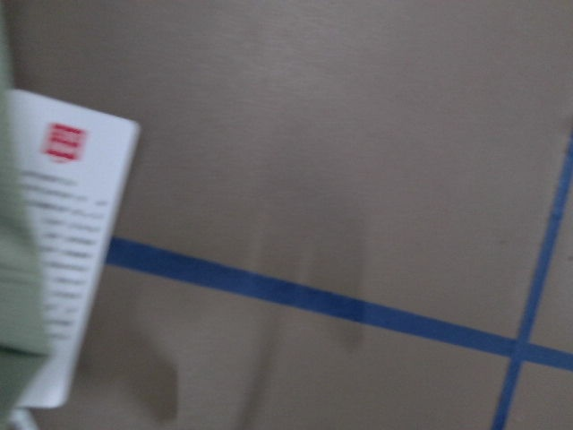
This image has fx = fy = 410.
Please tell me the depth of the spot at pixel (6, 331) as seen from the camera. Give it in millimetres. -> 133
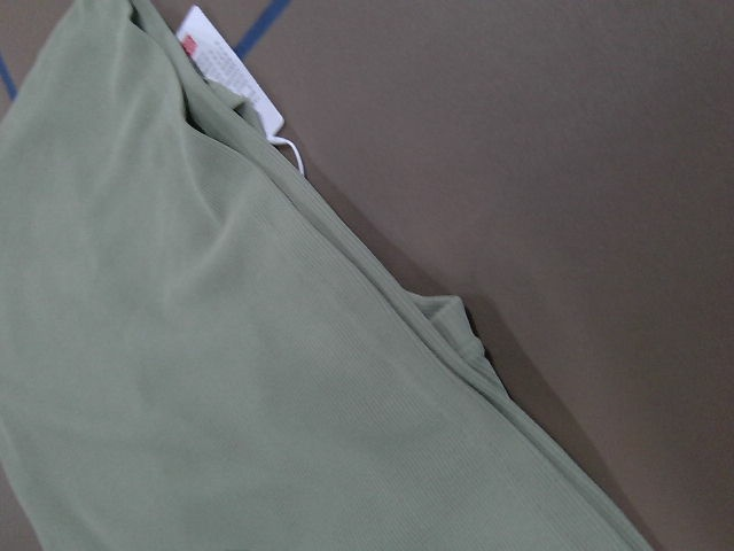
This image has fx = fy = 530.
Please tell me the depth of the spot at pixel (211, 408) as seen from the camera. Give it in millimetres. -> 302
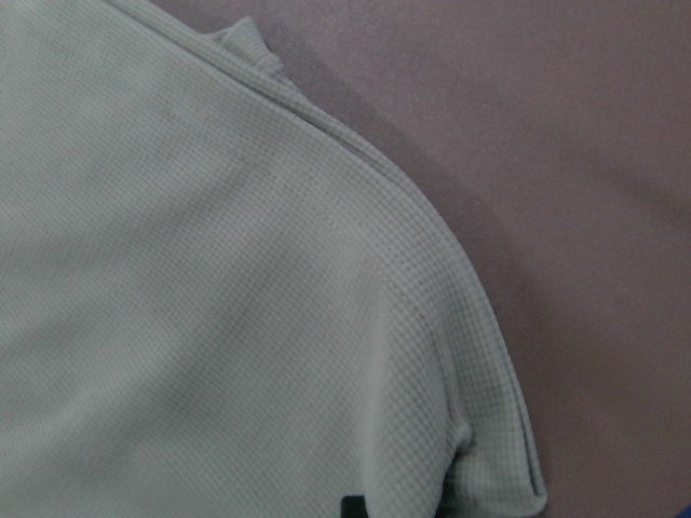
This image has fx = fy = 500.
Please tell me the depth of the spot at pixel (309, 77) as seen from the camera. Give it in millimetres. -> 179
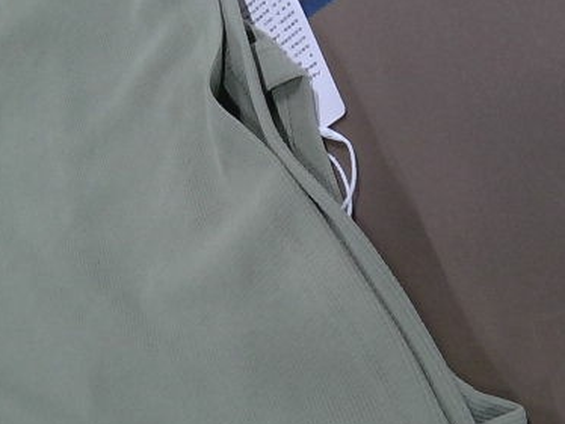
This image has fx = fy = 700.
Please tell me the depth of the spot at pixel (370, 104) as seen from the camera. Give it in millimetres. -> 281
